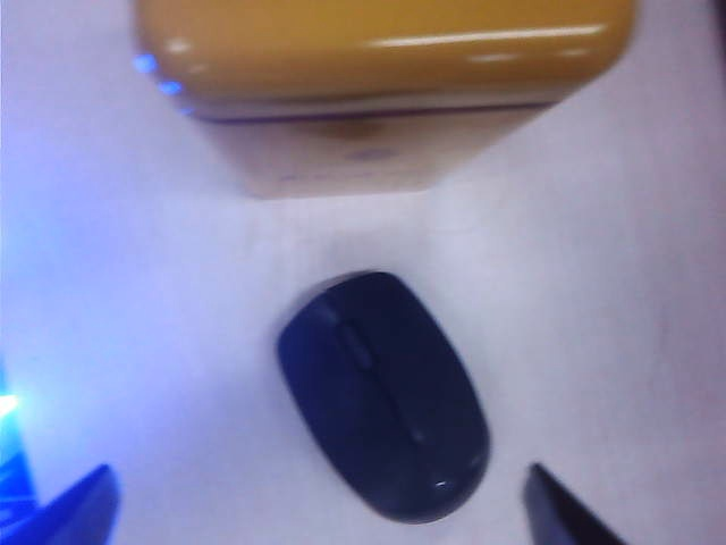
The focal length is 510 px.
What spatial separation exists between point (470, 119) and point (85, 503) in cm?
9.7

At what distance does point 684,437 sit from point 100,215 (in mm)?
267

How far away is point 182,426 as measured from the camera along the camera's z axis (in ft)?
0.677

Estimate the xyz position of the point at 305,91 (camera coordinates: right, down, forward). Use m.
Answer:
(-0.010, -0.028, 0.082)

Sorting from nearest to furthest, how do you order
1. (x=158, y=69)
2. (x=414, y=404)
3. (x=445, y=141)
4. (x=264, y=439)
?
(x=158, y=69) → (x=445, y=141) → (x=414, y=404) → (x=264, y=439)

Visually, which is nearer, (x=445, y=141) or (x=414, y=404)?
(x=445, y=141)

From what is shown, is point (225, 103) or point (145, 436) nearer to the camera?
point (225, 103)

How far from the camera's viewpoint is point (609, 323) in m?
0.228

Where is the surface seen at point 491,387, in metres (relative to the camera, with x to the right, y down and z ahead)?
(0.052, 0.050, 0.222)

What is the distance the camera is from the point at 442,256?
21.9 cm

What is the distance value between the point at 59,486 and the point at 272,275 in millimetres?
116

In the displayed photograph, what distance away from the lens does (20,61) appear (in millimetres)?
199

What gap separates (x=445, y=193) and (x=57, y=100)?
0.518 feet

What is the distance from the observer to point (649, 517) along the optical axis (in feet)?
0.758

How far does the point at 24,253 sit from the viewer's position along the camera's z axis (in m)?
0.199

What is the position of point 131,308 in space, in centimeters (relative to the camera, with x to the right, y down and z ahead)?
(-9.4, 1.5, 20.4)

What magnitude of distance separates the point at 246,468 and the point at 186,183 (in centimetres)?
11.7

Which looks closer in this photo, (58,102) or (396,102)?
(396,102)

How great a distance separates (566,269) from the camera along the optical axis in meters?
0.225

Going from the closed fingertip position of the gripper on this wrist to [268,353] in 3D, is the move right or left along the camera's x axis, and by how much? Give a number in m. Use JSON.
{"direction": "left", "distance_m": 0.032}

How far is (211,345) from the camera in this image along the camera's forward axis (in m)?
0.208

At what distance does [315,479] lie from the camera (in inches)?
8.39

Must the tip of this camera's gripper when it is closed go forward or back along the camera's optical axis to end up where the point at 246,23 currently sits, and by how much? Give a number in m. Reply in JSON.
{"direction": "back", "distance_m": 0.020}

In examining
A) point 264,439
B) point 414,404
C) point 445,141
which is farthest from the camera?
point 264,439

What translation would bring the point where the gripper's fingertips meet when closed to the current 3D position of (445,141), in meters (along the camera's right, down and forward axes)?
(0.027, -0.068, 0.029)

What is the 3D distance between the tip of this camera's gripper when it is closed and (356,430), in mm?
95

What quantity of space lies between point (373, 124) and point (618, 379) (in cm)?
18.4
